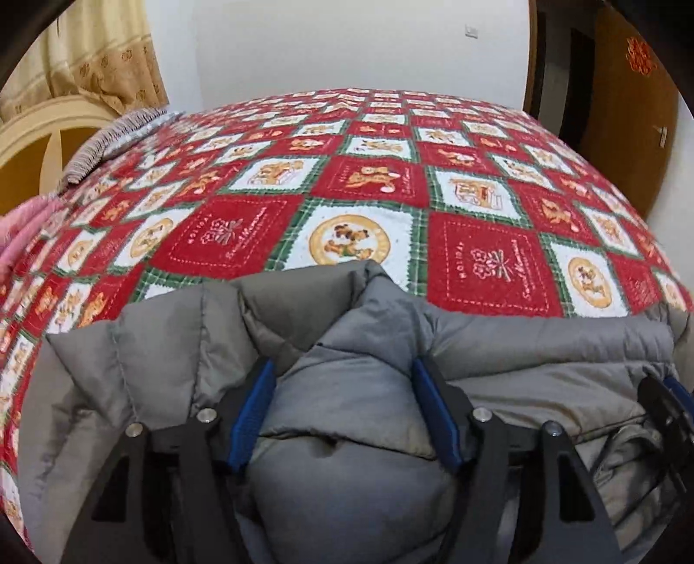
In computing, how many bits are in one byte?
Eight bits
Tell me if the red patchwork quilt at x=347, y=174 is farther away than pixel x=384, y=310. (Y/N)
Y
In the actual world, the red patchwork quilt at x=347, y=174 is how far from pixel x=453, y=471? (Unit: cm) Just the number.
24.1
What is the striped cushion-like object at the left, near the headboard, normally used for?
It is normally used to support a person's head while they rest or sleep.
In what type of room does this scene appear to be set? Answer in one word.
Bedroom
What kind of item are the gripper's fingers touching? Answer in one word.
Jacket
